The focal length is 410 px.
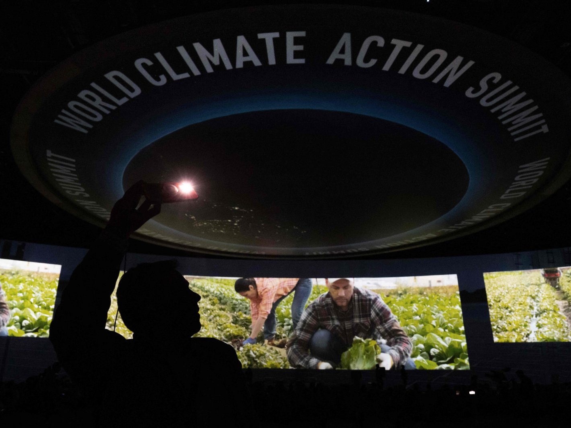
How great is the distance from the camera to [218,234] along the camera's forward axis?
1361 cm

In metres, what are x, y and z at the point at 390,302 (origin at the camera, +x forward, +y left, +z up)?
(18.72, -4.80, -4.05)

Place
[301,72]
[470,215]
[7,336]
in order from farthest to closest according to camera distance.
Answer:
1. [7,336]
2. [470,215]
3. [301,72]

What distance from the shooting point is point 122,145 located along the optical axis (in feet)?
27.4

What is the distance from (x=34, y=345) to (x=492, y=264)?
20000 millimetres

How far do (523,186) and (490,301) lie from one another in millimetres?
10211

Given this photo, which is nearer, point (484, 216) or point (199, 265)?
point (484, 216)

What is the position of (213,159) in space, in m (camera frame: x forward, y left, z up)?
(8.77, 1.52, 1.16)

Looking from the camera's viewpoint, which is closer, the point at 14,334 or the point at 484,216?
the point at 484,216

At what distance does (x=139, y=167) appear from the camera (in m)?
9.25

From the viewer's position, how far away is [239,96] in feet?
23.0

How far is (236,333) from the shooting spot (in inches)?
725

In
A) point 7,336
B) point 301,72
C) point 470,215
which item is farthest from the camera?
point 7,336

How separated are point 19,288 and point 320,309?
12644 mm

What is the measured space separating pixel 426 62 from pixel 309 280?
1431 cm

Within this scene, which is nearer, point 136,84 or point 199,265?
point 136,84

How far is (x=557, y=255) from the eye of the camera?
1742cm

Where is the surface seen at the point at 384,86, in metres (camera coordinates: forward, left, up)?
(6.67, -1.61, 2.07)

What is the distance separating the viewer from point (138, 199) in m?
1.45

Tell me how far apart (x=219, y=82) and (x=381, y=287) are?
48.2ft

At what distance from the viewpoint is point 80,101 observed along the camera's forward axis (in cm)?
688

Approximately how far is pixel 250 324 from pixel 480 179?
12288mm

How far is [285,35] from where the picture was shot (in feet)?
18.6
